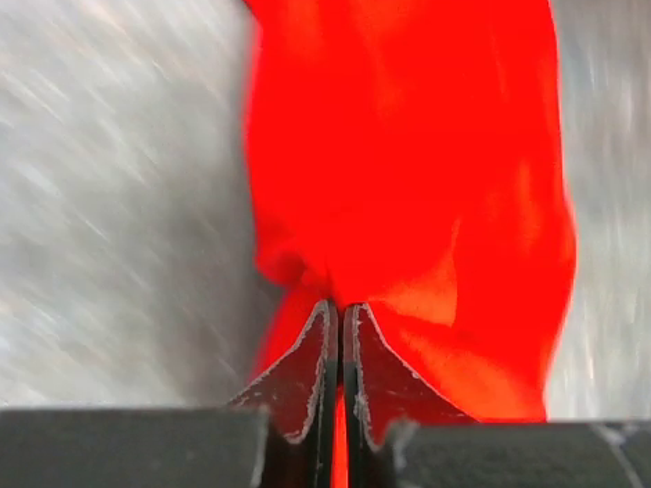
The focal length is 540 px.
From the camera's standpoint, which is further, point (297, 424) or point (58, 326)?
point (58, 326)

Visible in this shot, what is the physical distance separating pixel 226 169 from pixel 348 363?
0.598 feet

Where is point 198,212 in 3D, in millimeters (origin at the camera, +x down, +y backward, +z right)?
(-15, -258, -59)

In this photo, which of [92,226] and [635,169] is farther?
[635,169]

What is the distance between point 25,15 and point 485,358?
0.279 meters

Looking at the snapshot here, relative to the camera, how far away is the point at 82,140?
24.0cm

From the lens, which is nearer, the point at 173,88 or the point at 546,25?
the point at 173,88

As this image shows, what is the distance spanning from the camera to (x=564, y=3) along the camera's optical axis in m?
0.383

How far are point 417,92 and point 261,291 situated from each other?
13.9 cm

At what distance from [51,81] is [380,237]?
0.165 meters

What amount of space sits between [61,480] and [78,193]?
227mm

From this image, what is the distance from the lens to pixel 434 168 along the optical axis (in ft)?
1.004

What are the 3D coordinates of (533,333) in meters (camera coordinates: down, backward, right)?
(0.055, -0.329, 0.128)

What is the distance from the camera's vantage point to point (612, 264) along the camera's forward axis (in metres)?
0.380

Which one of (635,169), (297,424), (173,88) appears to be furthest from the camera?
(635,169)

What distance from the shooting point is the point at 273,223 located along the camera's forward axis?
264 millimetres

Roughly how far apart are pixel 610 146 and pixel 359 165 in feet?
0.729

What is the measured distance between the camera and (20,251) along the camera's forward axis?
8.89 inches

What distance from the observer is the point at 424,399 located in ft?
0.265

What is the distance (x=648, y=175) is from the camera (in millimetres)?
407

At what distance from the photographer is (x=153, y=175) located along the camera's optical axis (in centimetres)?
25.1

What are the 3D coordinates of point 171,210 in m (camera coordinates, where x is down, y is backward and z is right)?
(-0.016, -0.253, -0.071)

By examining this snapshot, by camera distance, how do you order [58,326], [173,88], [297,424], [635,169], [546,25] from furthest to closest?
1. [635,169]
2. [546,25]
3. [173,88]
4. [58,326]
5. [297,424]
